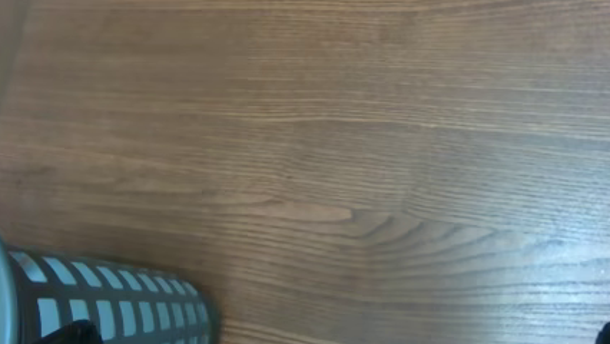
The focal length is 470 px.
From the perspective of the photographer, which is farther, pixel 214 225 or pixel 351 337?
pixel 214 225

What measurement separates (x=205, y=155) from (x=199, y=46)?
0.130 meters

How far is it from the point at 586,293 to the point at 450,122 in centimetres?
18.9

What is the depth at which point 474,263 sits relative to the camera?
0.399 meters

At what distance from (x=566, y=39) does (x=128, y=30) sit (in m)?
0.483

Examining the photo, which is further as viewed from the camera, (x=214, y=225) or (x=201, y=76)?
(x=201, y=76)

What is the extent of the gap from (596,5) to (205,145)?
410 millimetres

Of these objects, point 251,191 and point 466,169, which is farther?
point 251,191

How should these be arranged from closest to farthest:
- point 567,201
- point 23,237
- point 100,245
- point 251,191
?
point 567,201, point 251,191, point 100,245, point 23,237

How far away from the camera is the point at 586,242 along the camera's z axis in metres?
0.374

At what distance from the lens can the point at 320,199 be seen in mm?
456

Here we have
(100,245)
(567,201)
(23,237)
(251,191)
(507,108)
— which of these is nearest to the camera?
(567,201)

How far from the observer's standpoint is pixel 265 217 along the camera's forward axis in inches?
18.49

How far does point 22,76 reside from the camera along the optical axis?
612mm

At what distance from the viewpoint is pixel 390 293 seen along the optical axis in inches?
16.36

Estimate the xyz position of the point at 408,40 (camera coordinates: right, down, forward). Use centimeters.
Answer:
(10.5, -13.2, 46.6)

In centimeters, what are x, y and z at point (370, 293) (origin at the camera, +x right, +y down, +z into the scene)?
(6.0, 11.1, 42.1)

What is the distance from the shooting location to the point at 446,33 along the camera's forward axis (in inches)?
17.90

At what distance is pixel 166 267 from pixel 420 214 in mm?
265

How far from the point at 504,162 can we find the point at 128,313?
0.328 m

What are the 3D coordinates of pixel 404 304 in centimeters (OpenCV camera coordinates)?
(9.0, 11.9, 40.9)

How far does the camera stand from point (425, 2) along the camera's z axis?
468 mm

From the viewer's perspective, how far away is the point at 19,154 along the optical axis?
58.6 cm
